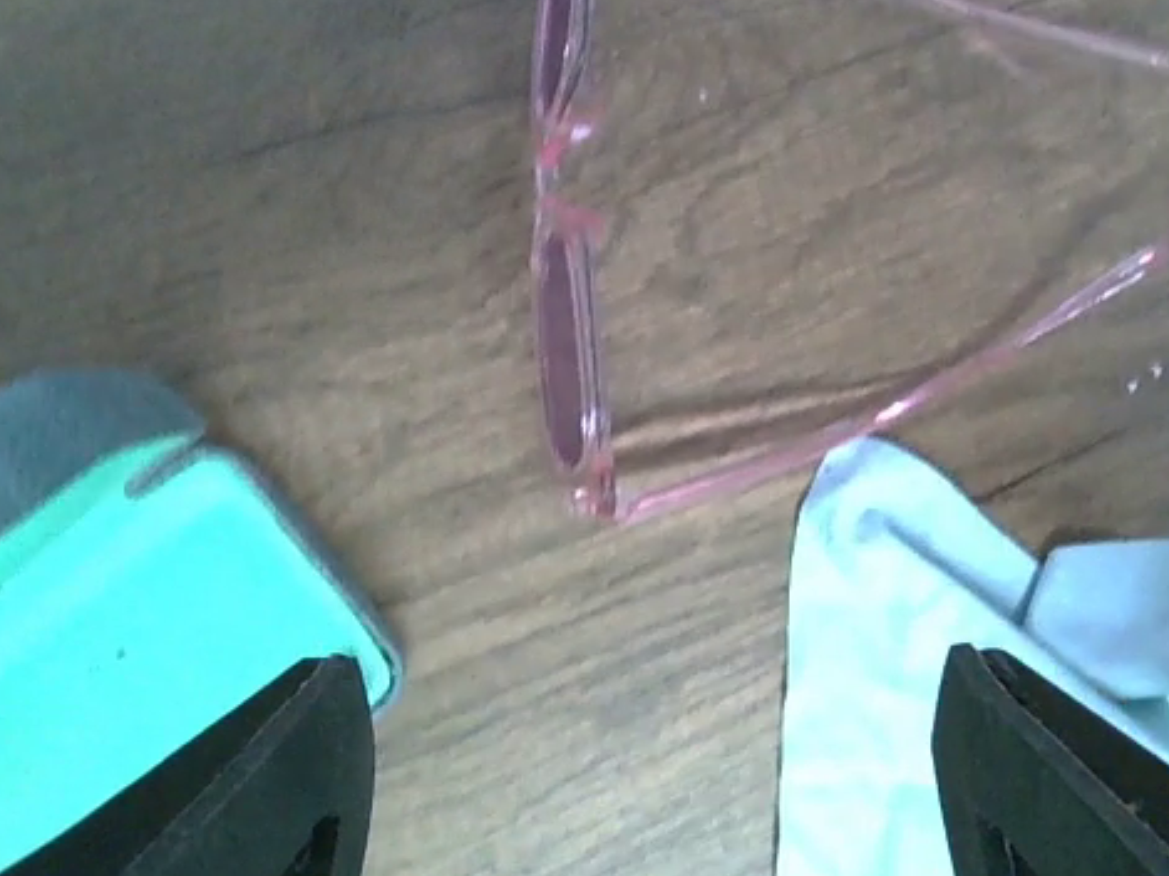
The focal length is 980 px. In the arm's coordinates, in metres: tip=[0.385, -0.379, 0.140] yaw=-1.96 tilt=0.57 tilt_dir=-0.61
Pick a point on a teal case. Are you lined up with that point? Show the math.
Teal case: pixel (80, 581)
Going straight down, the gripper lands at: (580, 574)
Offset right in the picture: about -0.108 m
Offset up in the picture: about 0.000 m
Picture right, in the arm's axes = (cos(yaw), sin(yaw)) = (cos(-1.96), sin(-1.96)) = (-0.379, -0.925)
Picture up, in the arm's axes = (-sin(yaw), cos(yaw)) = (0.925, -0.379)
Move = offset right * picture right + offset up * picture up = -0.108 * (-0.379, -0.925) + 0.000 * (0.925, -0.379) = (0.041, 0.100) m
Target = tip + move = (0.385, -0.379) + (0.041, 0.100) = (0.426, -0.279) m
Distance to move = sqrt(0.041^2 + 0.100^2) = 0.108 m
Lined up (within 0.02 m)? 0.108 >= 0.02, so no
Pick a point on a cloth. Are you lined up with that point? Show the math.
Cloth: pixel (902, 572)
Going straight down, the gripper lands at: (580, 574)
Offset right in the picture: about 0.076 m
Offset up in the picture: about -0.001 m
Picture right, in the arm's axes = (cos(yaw), sin(yaw)) = (cos(-1.96), sin(-1.96)) = (-0.379, -0.925)
Picture up, in the arm's axes = (-sin(yaw), cos(yaw)) = (0.925, -0.379)
Move = offset right * picture right + offset up * picture up = 0.076 * (-0.379, -0.925) + (-0.001) * (0.925, -0.379) = (-0.030, -0.070) m
Target = tip + move = (0.385, -0.379) + (-0.030, -0.070) = (0.355, -0.449) m
Distance to move = sqrt((-0.030)^2 + (-0.070)^2) = 0.076 m
Lined up (within 0.02 m)? 0.076 >= 0.02, so no
